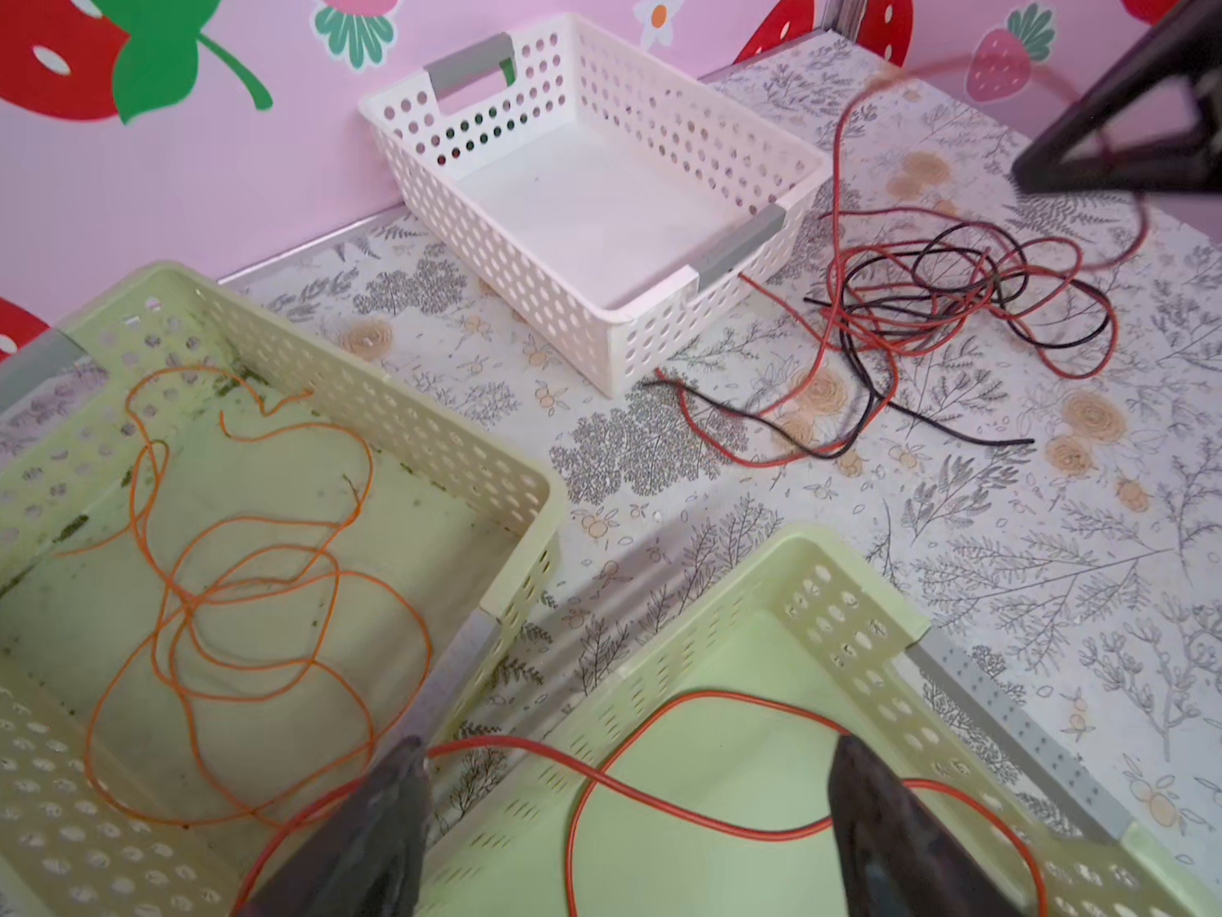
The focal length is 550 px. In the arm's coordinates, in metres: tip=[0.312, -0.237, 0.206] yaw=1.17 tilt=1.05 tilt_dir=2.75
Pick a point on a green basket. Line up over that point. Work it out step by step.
Green basket: pixel (9, 625)
Where the gripper would land: (638, 813)
Gap right in the image ≈ -0.341 m
Gap up in the image ≈ 0.086 m
Image right, in the arm's axes = (cos(yaw), sin(yaw)) = (cos(1.17), sin(1.17)) = (0.390, 0.921)
Image up, in the arm's axes = (-sin(yaw), cos(yaw)) = (-0.921, 0.390)
Move = gap right × image right + gap up × image up = -0.341 × (0.390, 0.921) + 0.086 × (-0.921, 0.390) = (-0.212, -0.281) m
New position = tip + move = (0.312, -0.237) + (-0.212, -0.281) = (0.100, -0.518) m
Distance to move = √((-0.212)² + (-0.281)²) = 0.352 m
Lined up to begin with (within 0.02 m)? 0.352 ≥ 0.02, so no
